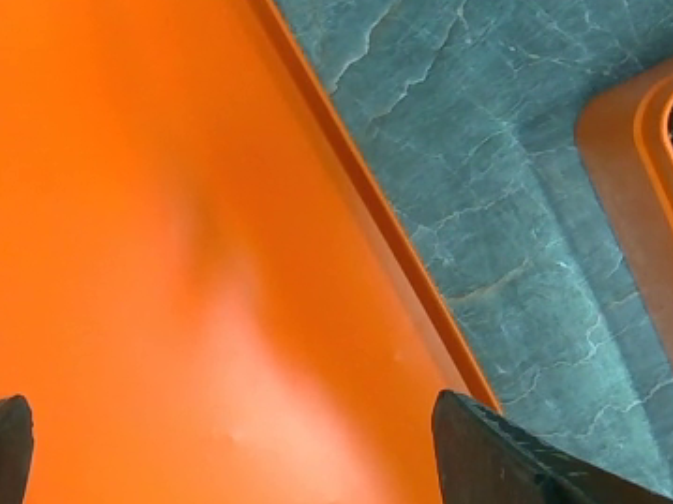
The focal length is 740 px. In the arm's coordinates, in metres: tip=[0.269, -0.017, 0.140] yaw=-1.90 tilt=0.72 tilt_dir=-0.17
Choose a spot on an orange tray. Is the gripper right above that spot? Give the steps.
Orange tray: pixel (68, 180)
Spot straight below the gripper: (281, 312)
Error right in the image ≈ -0.080 m
Error up in the image ≈ 0.049 m
Image right, in the arm's axes = (cos(yaw), sin(yaw)) = (cos(-1.90), sin(-1.90)) = (-0.323, -0.946)
Image up, in the arm's axes = (-sin(yaw), cos(yaw)) = (0.946, -0.323)
Move = error right × image right + error up × image up = -0.080 × (-0.323, -0.946) + 0.049 × (0.946, -0.323) = (0.072, 0.060) m
Target = tip + move = (0.269, -0.017) + (0.072, 0.060) = (0.341, 0.043) m
Length of the move = √(0.072² + 0.060²) = 0.094 m
Lined up (within 0.02 m)? 0.094 ≥ 0.02, so no
